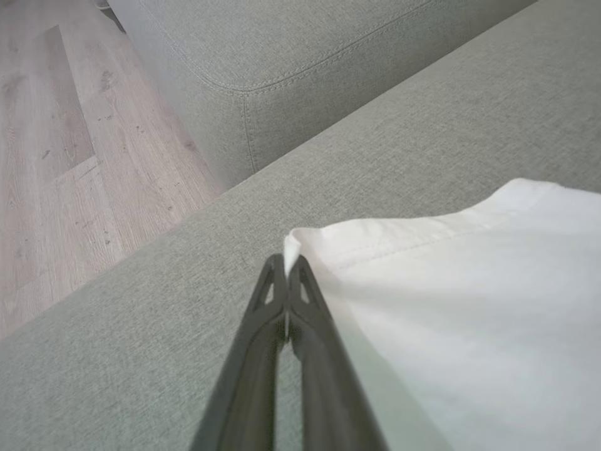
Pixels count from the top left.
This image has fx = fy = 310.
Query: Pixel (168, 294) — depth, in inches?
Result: I'd say 6.6 in.
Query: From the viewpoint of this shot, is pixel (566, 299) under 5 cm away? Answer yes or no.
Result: no
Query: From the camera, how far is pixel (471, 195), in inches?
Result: Roughly 6.1 in.
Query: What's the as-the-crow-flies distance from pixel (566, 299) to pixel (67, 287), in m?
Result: roughly 0.796 m
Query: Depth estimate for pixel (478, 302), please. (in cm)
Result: Pixel (478, 302) sits about 12.9 cm away.
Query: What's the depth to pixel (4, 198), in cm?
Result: 82.4 cm.
